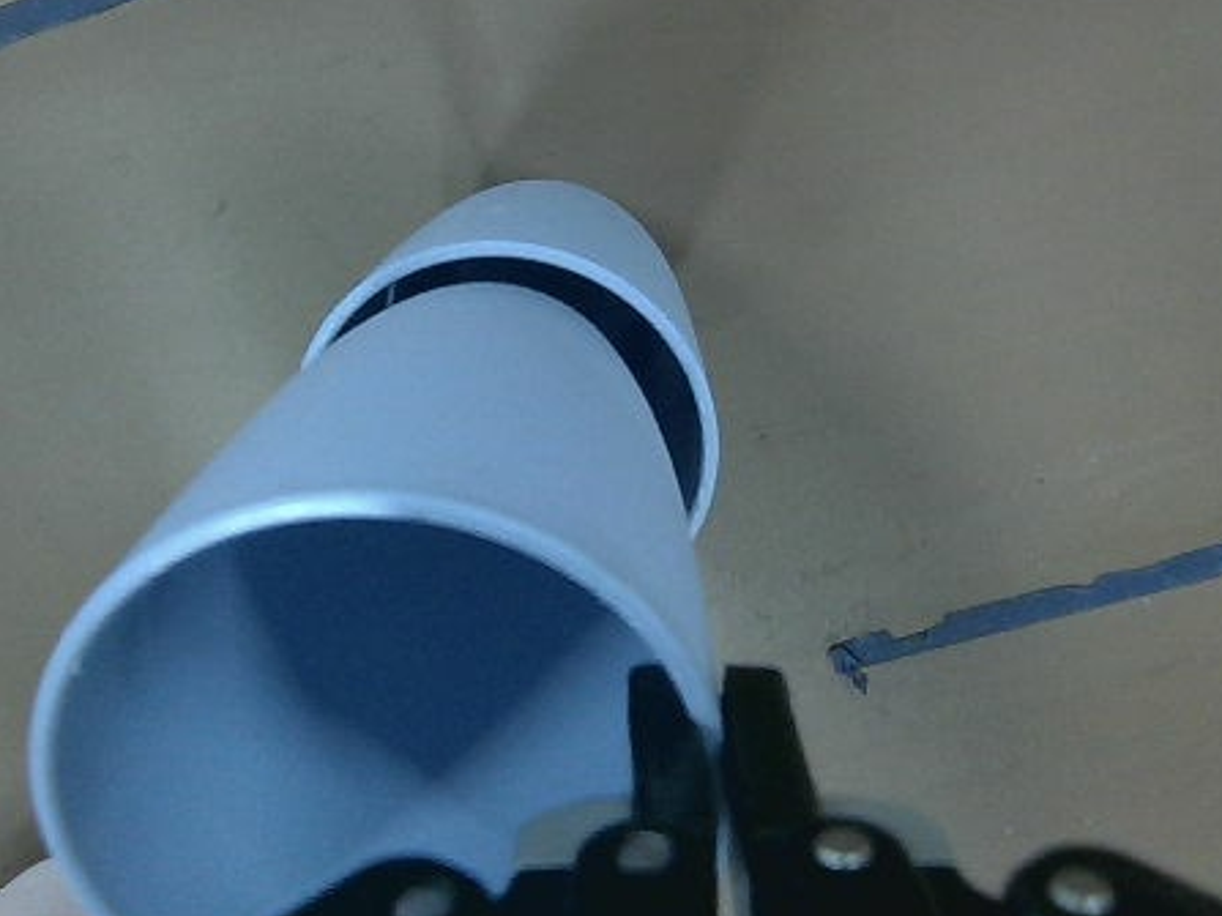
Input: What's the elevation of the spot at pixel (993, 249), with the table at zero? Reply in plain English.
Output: Its height is 0.0cm.
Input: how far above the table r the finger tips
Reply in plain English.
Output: The tips are 17.9cm up.
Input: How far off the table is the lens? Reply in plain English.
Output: The camera is at 31.3cm.
